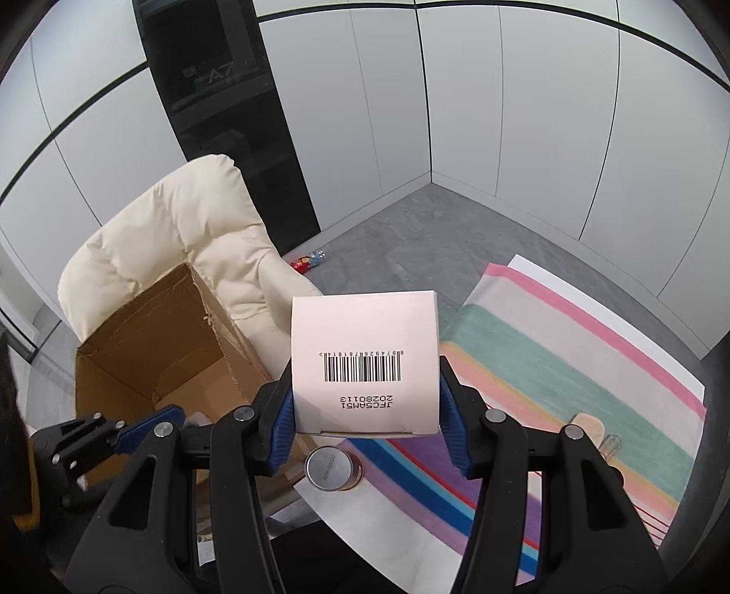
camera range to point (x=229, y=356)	24.8 cm.
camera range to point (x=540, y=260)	104.4 cm.
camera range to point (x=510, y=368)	35.2 cm.
